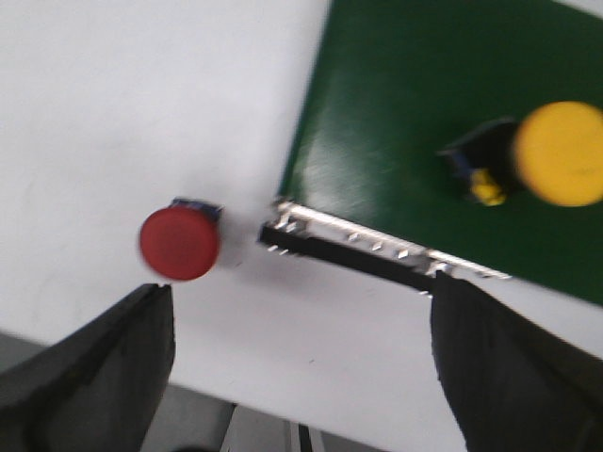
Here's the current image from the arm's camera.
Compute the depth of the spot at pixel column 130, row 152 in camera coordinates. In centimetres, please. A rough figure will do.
29
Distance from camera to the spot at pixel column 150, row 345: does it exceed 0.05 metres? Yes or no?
yes
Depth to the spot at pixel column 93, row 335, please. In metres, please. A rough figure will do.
0.08
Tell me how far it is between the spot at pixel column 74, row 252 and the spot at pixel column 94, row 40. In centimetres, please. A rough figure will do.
13
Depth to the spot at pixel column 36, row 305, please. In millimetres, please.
292
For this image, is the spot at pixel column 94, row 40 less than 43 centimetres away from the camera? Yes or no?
yes
